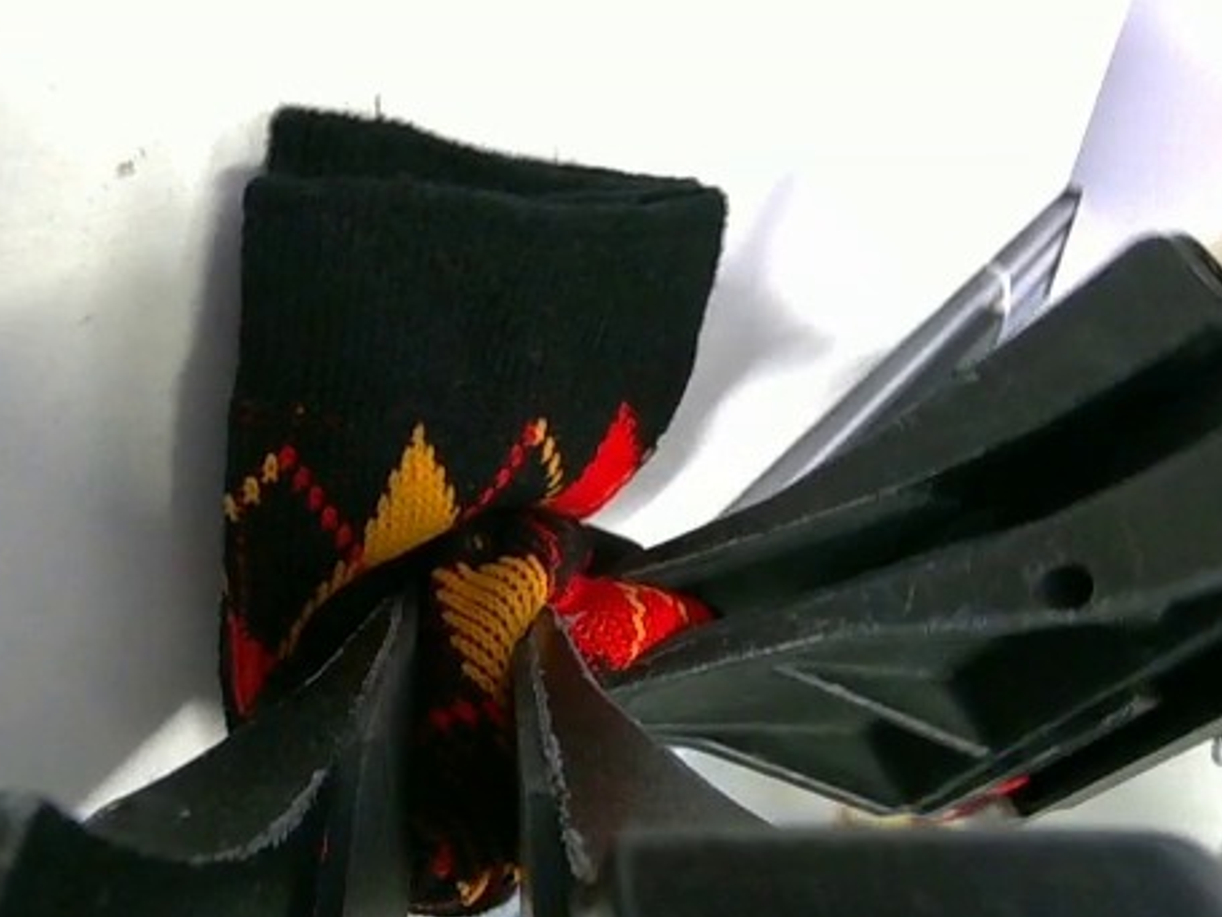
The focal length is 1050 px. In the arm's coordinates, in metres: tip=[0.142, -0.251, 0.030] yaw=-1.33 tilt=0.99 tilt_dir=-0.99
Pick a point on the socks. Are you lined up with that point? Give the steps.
Socks: at (464, 355)
Spot straight below the gripper: (321, 546)
Offset right in the image ≈ 0.007 m
Offset up in the image ≈ 0.037 m
Image right, in the arm's axes = (cos(yaw), sin(yaw)) = (cos(-1.33), sin(-1.33)) = (0.238, -0.971)
Image up, in the arm's axes = (-sin(yaw), cos(yaw)) = (0.971, 0.238)
Move = offset right × image right + offset up × image up = 0.007 × (0.238, -0.971) + 0.037 × (0.971, 0.238) = (0.038, 0.002) m
Goal = tip + move = (0.142, -0.251) + (0.038, 0.002) = (0.180, -0.249) m
Distance to move = √(0.038² + 0.002²) = 0.038 m
Lined up (within 0.02 m)? 0.038 ≥ 0.02, so no
